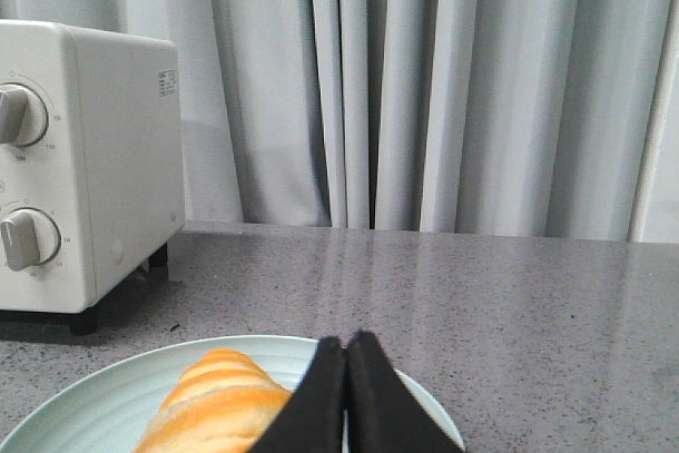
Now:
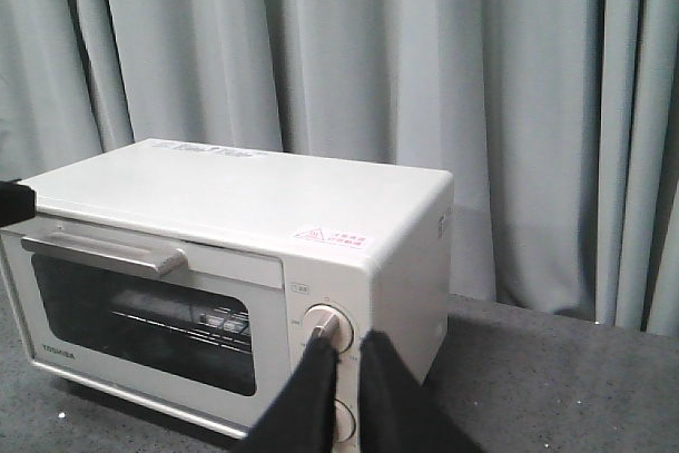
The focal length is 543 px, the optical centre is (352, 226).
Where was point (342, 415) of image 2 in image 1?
[42, 226]
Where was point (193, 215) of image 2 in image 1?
out of view
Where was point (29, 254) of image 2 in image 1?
out of view
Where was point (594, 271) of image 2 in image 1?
[327, 183]
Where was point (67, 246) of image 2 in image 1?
out of view
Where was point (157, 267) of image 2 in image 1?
out of view
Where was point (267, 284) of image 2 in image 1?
out of view
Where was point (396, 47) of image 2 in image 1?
out of view
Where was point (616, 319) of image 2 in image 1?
[348, 225]
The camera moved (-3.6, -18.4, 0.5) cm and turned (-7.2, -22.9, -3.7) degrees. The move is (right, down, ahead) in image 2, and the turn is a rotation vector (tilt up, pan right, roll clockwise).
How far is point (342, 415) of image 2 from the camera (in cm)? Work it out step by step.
Same point in image 1: (42, 226)
Lens distortion: small
Without the rotation = (42, 226) rotated by (7.2, 22.9, 3.7) degrees = (288, 150)
Disparity in y = 150 - 415 = -265 px
Pixels from centre = 150 - 226 = -76 px
Depth = (focal length · move down - pixels from centre · move ahead) / disparity = (543 · (-18.4) - (-76) · 0.5) / (-265) = (-9991.2 - (-38)) / (-265) = -9953.2 / (-265) = 37.6 cm
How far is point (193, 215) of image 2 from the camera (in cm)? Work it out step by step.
Same point in image 1: out of view, so can't triangulate
Depth ≈ 40.3 cm
